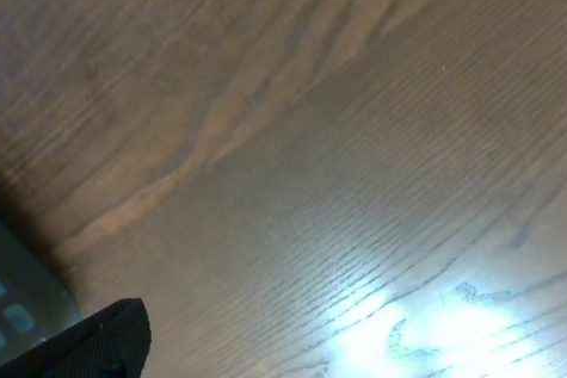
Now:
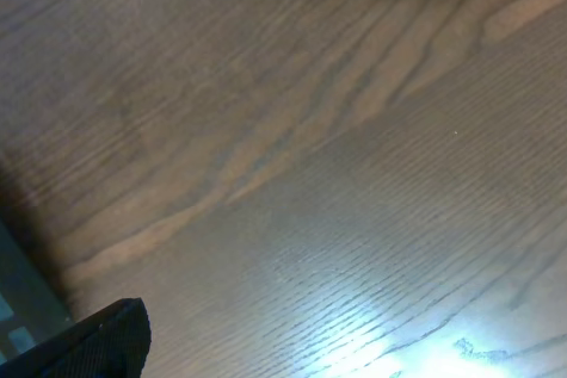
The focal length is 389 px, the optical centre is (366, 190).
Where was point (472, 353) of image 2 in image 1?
[475, 296]
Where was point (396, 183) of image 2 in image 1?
[385, 127]
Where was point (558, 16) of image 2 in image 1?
out of view
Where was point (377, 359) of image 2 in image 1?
[380, 309]
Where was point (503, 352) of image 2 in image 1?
[506, 292]
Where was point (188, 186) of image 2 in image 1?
[168, 149]
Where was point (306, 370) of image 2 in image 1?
[309, 325]
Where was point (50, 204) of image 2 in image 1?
[30, 180]
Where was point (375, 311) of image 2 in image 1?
[374, 262]
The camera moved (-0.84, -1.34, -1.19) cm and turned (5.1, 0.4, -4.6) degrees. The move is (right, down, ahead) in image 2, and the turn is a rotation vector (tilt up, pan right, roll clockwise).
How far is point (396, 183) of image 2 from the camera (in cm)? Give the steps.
In image 1: (385, 127)
Lens distortion: small
With the camera's turn undone = (385, 127) rotated by (-5.1, -0.4, 4.6) degrees = (386, 164)
Disparity in y = 164 - 183 = -19 px
Pixels from centre = 164 - 190 = -26 px
Depth = (focal length × move down - pixels from centre × move ahead) / disparity = (389 × (-1.34) - (-26) × (-1.19)) / (-19) = (-521.26 - 30.94) / (-19) = -552.2 / (-19) = 29.1 cm
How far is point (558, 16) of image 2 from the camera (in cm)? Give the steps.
In image 1: out of view, so can't triangulate
Depth ≈ 26.7 cm
